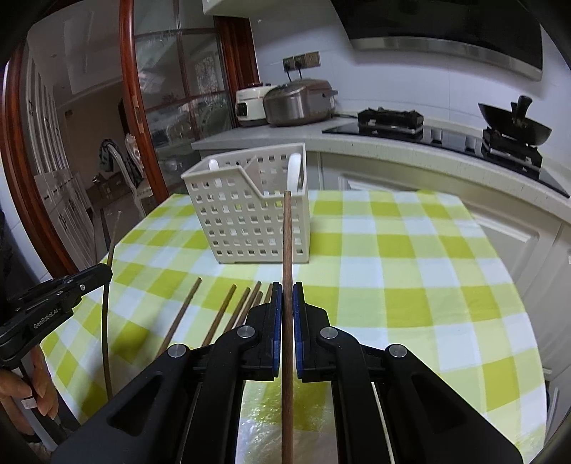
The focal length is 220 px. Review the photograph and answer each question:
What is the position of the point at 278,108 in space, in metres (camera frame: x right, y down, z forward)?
(-0.035, -0.548, 0.834)

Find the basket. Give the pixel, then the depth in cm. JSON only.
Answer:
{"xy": [250, 214], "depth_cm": 27.0}

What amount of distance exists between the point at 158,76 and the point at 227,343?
4.666 feet

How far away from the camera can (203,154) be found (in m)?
1.06

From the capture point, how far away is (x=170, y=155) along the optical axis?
3.662 feet

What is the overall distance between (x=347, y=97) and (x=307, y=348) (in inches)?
48.30

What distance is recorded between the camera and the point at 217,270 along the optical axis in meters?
0.32

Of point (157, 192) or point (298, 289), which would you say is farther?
point (157, 192)

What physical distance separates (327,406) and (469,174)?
503 mm

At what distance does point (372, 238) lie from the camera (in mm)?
335

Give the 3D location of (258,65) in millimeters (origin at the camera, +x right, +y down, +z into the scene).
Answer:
(-196, -1163, 1164)

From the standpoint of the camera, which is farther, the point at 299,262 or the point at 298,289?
the point at 299,262

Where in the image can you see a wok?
(514, 121)

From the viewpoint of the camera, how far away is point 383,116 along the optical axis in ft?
2.03

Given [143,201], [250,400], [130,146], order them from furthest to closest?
[130,146]
[143,201]
[250,400]

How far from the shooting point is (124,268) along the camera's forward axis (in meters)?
0.35

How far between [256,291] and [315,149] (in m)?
0.47

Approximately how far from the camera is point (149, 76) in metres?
0.81

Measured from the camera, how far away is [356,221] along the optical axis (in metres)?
0.38
